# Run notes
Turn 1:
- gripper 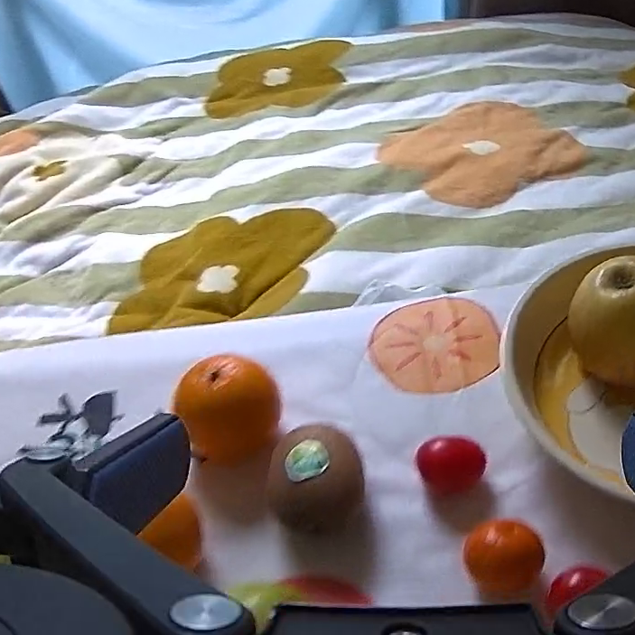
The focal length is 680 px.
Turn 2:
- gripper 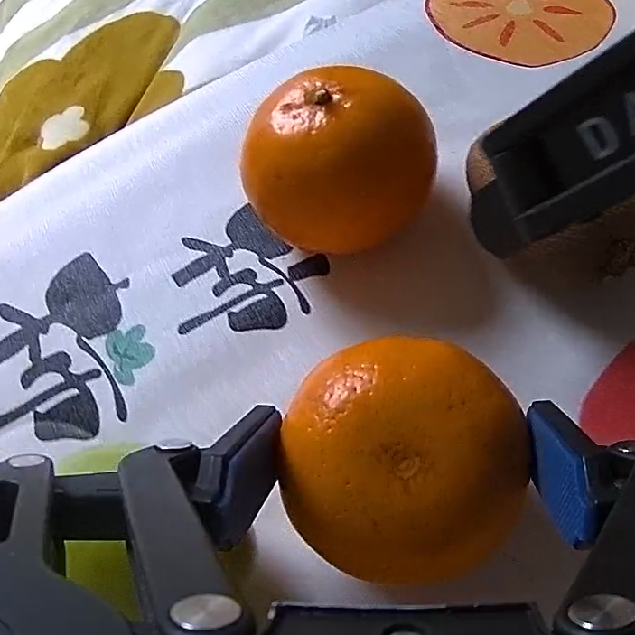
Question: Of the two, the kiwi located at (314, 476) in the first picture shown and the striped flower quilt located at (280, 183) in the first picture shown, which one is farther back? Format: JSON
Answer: {"answer": "striped flower quilt"}

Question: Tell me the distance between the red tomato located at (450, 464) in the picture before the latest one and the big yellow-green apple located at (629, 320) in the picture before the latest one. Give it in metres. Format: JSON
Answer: {"answer_m": 0.119}

